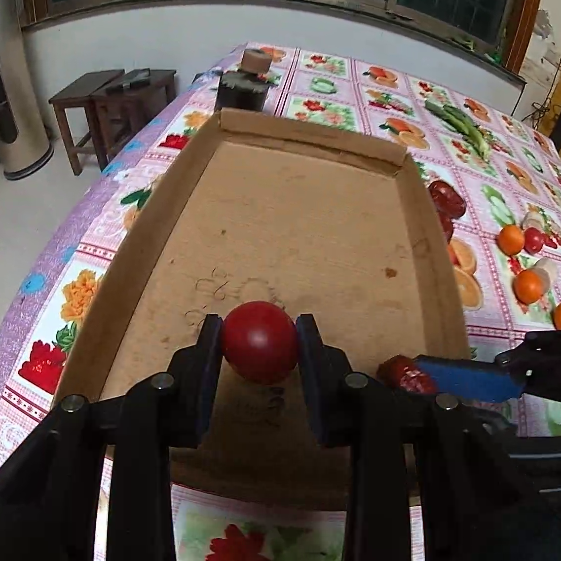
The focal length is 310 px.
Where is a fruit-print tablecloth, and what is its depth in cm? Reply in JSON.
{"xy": [372, 85], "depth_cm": 50.9}
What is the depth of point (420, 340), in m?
0.180
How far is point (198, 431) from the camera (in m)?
0.066
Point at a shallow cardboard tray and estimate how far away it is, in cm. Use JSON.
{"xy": [313, 198], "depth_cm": 26.2}
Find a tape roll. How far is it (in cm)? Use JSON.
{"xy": [242, 87], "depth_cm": 29.8}
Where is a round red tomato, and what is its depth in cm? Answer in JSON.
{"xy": [260, 347], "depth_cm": 10.0}
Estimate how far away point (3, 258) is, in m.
1.035
